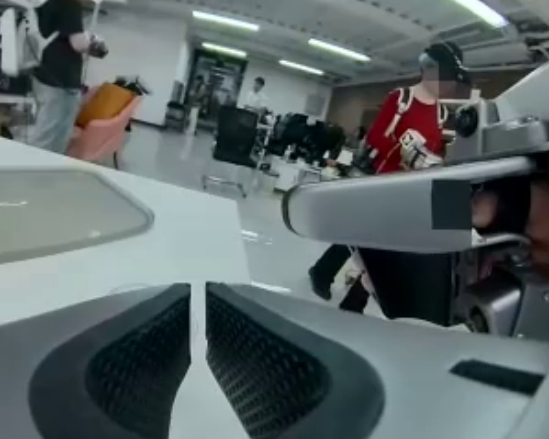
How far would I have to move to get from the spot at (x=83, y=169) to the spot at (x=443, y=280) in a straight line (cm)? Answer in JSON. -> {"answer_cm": 57.6}
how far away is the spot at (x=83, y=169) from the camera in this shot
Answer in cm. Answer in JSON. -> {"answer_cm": 46.4}
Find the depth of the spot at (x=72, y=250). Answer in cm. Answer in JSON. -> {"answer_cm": 27.3}
